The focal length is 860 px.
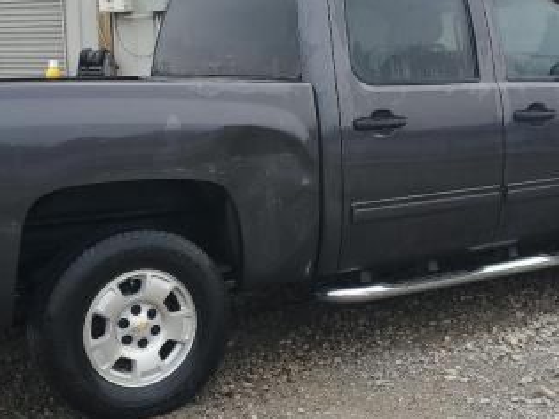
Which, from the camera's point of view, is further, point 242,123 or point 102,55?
point 102,55

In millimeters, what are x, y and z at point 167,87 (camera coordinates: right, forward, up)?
(-453, 3485, 492)

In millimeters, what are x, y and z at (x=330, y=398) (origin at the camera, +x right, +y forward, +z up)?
(231, 3826, -848)

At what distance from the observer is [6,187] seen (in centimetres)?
315

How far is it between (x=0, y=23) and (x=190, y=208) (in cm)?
799

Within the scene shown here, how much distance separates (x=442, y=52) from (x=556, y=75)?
803 mm

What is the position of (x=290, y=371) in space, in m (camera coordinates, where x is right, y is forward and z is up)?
(0.05, 4.15, -0.79)

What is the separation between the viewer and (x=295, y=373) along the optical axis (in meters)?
4.13

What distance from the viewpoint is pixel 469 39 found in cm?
443

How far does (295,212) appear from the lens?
380cm

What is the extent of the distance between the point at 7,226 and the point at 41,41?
7.94 metres

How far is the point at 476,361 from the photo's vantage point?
423 centimetres

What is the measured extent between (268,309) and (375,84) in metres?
1.66

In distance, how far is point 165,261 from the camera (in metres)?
3.50

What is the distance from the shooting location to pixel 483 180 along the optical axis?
14.3 ft

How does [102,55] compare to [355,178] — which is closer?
[355,178]

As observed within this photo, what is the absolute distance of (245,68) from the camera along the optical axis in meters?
4.20

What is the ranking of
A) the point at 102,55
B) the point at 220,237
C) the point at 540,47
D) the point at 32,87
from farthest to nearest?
the point at 102,55
the point at 540,47
the point at 220,237
the point at 32,87

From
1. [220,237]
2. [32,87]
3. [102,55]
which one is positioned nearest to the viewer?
[32,87]

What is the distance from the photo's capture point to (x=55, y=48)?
34.4 feet

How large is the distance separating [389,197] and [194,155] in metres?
1.04

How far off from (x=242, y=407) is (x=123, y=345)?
615mm

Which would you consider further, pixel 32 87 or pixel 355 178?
pixel 355 178
